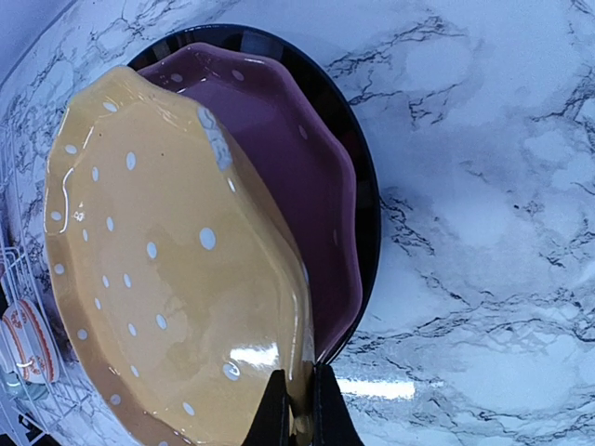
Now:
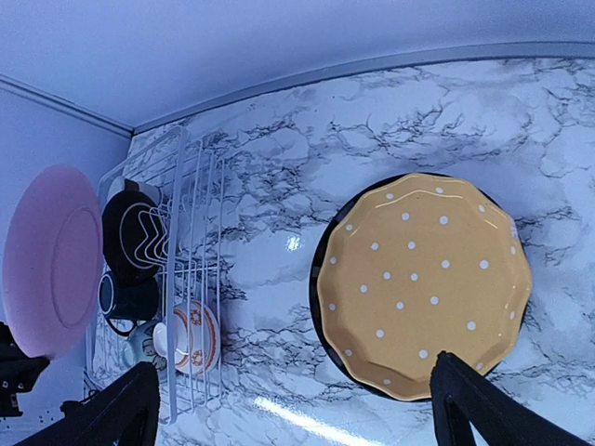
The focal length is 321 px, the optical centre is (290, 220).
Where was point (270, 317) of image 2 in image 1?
hidden
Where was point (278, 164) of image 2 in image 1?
[52, 108]
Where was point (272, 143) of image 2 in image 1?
[48, 86]
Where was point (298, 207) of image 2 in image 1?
hidden
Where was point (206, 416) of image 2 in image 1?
[91, 422]
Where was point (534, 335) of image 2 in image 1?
[422, 263]
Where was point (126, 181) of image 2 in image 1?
out of view
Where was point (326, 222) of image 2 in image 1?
hidden
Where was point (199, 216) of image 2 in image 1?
[13, 197]
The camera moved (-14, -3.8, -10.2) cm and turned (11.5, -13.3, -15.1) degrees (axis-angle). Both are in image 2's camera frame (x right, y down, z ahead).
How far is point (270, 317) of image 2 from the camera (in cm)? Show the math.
Same point in image 1: hidden, so can't triangulate
Depth by eye ≈ 40.1 cm
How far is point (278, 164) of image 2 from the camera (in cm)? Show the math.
Same point in image 1: (52, 108)
Lens distortion: too large to triangulate
Depth by eye ≈ 44.6 cm
